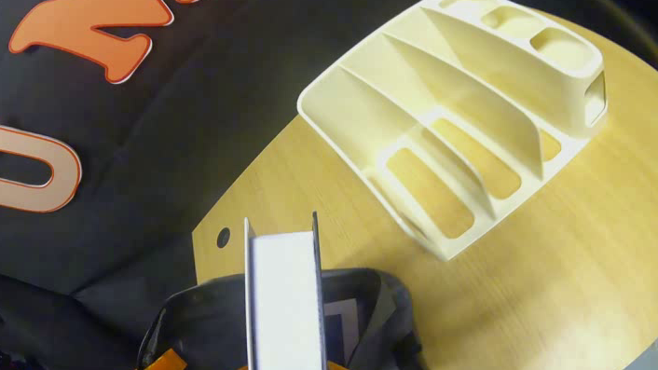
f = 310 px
[request] How far off is the stiff white-covered book at (287, 352) from whoever took this picture?
[reply] Roughly 10 centimetres.
[request] How far off is the spot at pixel (289, 56) from whoever took this picture?
[reply] Roughly 54 centimetres.
[request] How far off is the spot at pixel (201, 33) from whoever took this picture?
[reply] Roughly 43 centimetres.
[request] How far off is the spot at pixel (431, 226) from whoever took this picture?
[reply] Roughly 38 centimetres.
[request] How far off is the spot at pixel (509, 173) from whoever took this picture?
[reply] Roughly 33 centimetres.
[request] How far off is the spot at pixel (89, 250) from whoever took this picture?
[reply] Roughly 62 centimetres.
[request] So how far away from us is the spot at pixel (259, 88) in this picture?
[reply] Roughly 58 centimetres.
[request] Is the spot at pixel (57, 103) at less than 90 centimetres from the camera? True or false?
[reply] True.
